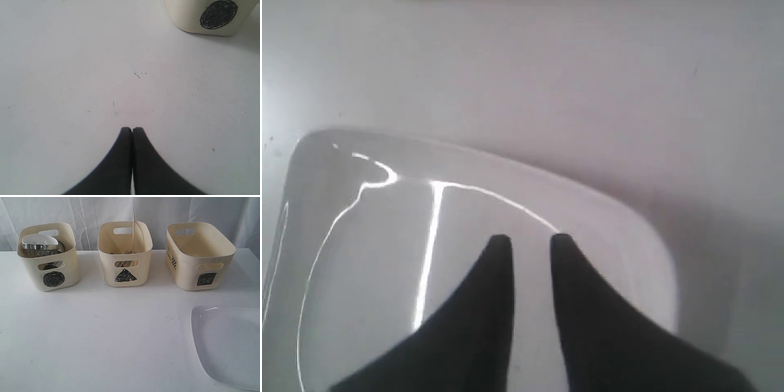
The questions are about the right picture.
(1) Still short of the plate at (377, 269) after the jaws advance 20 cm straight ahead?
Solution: no
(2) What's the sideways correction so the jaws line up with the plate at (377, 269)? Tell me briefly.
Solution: Estimate: 9 cm to the left.
